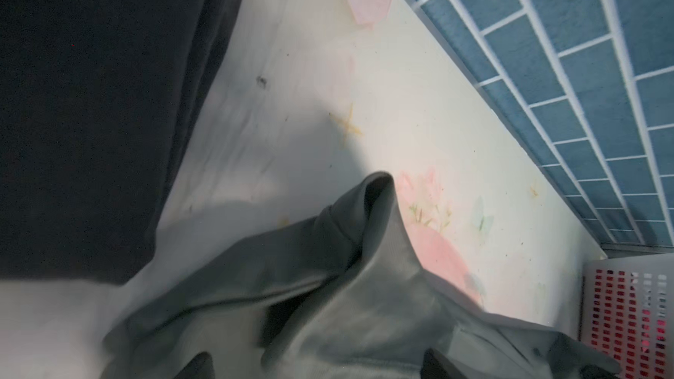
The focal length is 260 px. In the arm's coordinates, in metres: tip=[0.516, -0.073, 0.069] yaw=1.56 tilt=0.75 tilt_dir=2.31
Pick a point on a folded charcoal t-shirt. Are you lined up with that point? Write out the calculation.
Folded charcoal t-shirt: pixel (59, 122)
Where the gripper would land if it went straight down: (258, 316)
Gap right in the image ~ -0.073 m
Gap up in the image ~ 0.075 m
Image right, in the arm's axes = (cos(yaw), sin(yaw)) = (cos(1.56), sin(1.56)) = (0.011, 1.000)
Image up, in the arm's axes = (-sin(yaw), cos(yaw)) = (-1.000, 0.011)
Move = gap right * image right + gap up * image up = -0.073 * (0.011, 1.000) + 0.075 * (-1.000, 0.011) = (-0.076, -0.072) m
Target = tip + move = (0.516, -0.073) + (-0.076, -0.072) = (0.440, -0.145) m
Distance to move = sqrt((-0.076)**2 + (-0.072)**2) = 0.105 m
Lined up (within 0.02 m)? 0.105 >= 0.02, so no
